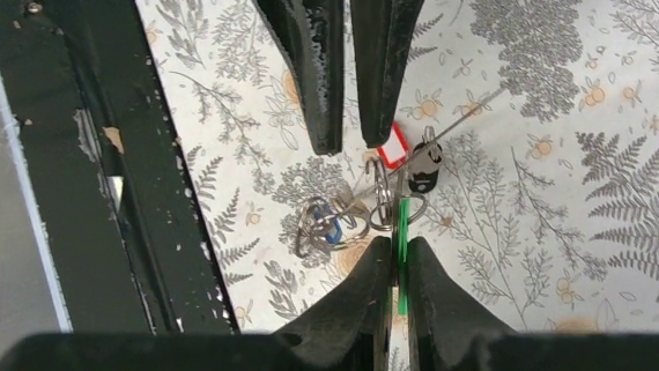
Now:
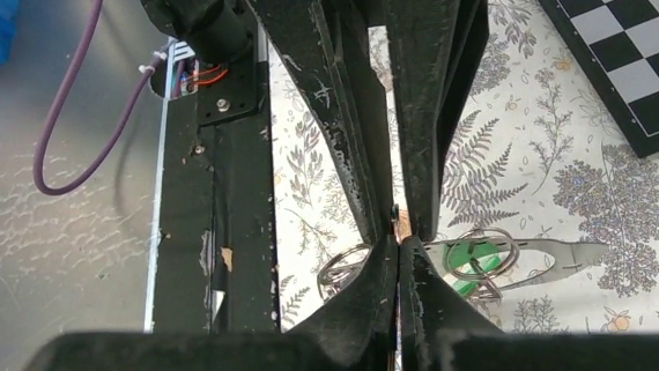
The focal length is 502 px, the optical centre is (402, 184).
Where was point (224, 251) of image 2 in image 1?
[108, 131]
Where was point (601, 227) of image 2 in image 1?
[521, 54]
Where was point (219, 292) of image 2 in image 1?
[115, 178]
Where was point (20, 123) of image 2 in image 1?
out of view
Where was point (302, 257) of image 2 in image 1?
[205, 124]
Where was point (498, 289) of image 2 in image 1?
[425, 130]
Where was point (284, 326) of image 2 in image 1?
[205, 204]
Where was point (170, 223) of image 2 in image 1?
[26, 107]
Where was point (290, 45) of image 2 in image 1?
moved
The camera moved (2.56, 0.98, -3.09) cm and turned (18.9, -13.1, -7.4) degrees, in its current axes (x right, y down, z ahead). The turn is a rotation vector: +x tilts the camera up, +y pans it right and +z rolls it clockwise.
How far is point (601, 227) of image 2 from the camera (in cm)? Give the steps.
Same point in image 1: (521, 54)
Lens distortion: small
Without the rotation = (521, 54) rotated by (-18.9, 13.1, 7.4) degrees = (653, 244)
Shift in x = 653 - 601 = 52 px
Pixels from centre = 653 - 402 = 251 px
Depth = (focal length * move right - pixels from centre * move ahead) / shift = (502 * 2.56 - 251 * (-3.09)) / 52 = (1285.12 - (-775.59)) / 52 = 2060.71 / 52 = 39.6 cm
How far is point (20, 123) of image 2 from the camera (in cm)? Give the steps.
Same point in image 1: out of view, so can't triangulate
Depth ~ 61.2 cm
